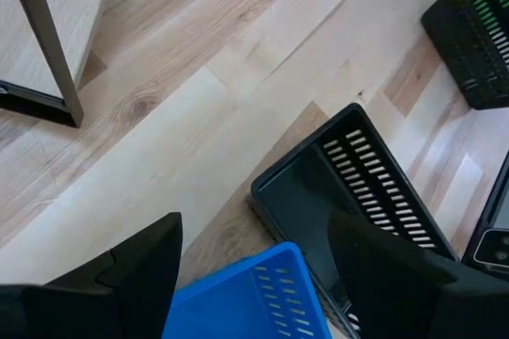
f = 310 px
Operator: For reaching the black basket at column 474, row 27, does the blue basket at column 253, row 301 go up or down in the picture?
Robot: up
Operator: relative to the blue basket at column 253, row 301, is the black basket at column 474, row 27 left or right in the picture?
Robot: right
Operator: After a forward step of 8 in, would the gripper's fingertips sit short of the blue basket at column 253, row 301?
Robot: no
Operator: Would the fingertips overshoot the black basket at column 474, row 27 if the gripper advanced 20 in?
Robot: yes
